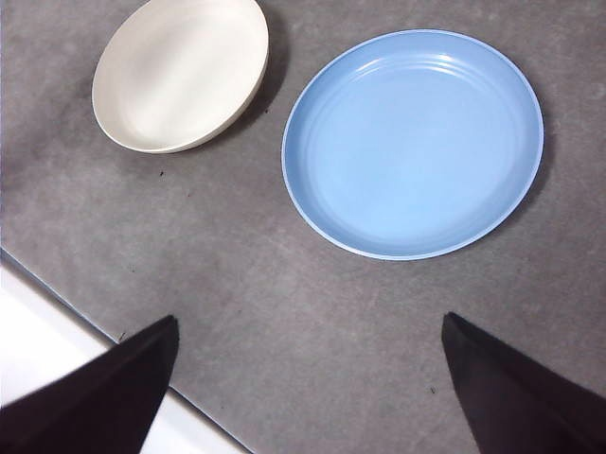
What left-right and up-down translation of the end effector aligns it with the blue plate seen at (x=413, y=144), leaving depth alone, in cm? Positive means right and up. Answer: 8.5, 0.7
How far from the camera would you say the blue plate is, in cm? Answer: 35.4
